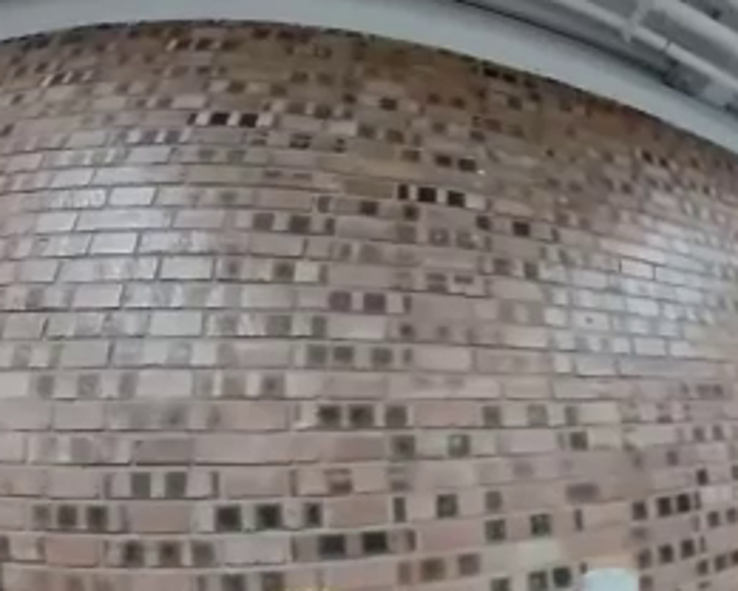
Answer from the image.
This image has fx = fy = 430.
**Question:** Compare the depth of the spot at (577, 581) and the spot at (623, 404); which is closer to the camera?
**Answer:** The spot at (577, 581).

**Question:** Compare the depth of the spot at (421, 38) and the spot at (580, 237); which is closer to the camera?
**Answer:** The spot at (580, 237).

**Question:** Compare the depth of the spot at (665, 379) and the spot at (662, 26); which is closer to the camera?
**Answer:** The spot at (665, 379).

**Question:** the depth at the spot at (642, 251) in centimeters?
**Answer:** Approximately 103.4 cm.

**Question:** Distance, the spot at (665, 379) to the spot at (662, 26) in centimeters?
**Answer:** Approximately 123.0 cm.

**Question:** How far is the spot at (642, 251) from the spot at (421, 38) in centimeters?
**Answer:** Approximately 93.3 cm.

